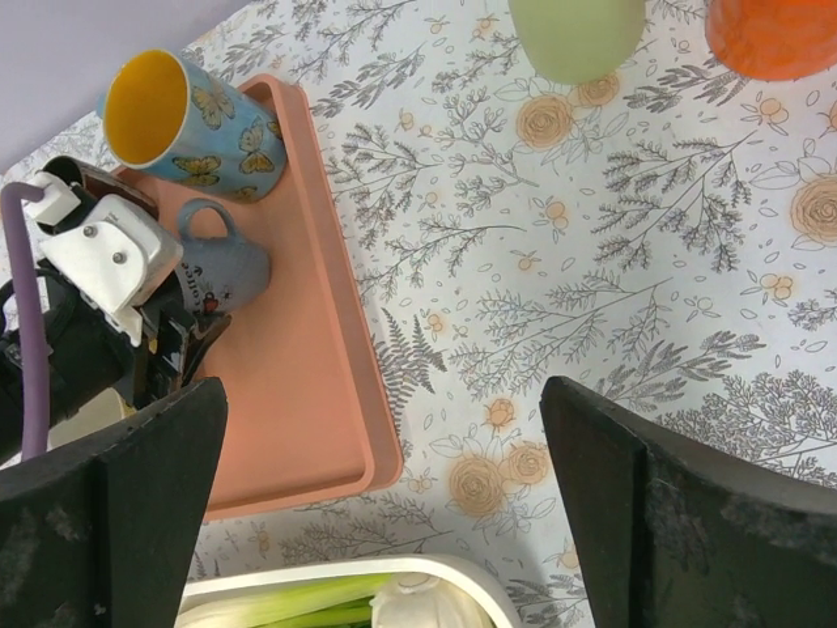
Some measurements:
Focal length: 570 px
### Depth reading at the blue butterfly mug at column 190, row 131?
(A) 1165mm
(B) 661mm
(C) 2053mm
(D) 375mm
D

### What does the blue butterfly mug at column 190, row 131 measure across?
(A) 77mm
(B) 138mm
A

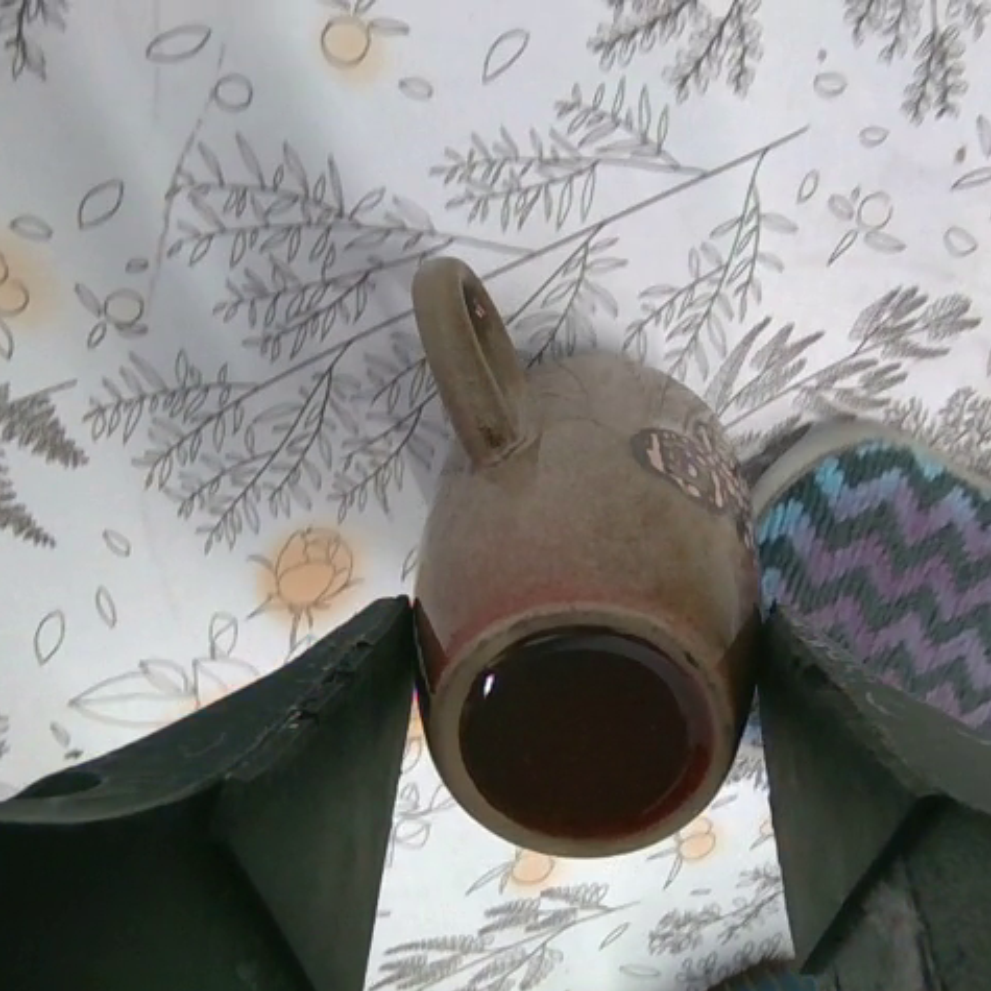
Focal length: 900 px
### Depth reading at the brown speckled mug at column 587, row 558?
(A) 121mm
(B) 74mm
A

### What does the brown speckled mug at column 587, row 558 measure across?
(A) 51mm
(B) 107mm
A

